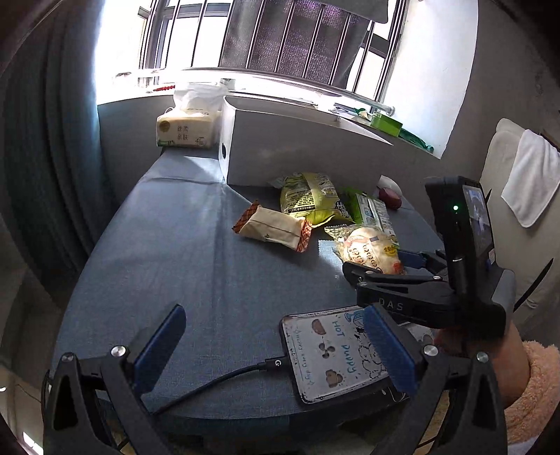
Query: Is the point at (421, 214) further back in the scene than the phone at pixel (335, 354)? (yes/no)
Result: Yes.
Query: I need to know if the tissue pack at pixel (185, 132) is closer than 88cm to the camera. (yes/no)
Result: Yes.
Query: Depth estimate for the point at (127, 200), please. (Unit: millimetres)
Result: Approximately 249mm.
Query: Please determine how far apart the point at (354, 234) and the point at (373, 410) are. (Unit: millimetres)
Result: Approximately 192mm.
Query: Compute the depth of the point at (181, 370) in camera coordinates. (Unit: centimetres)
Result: Approximately 12.3cm.
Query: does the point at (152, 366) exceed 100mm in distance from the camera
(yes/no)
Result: No.
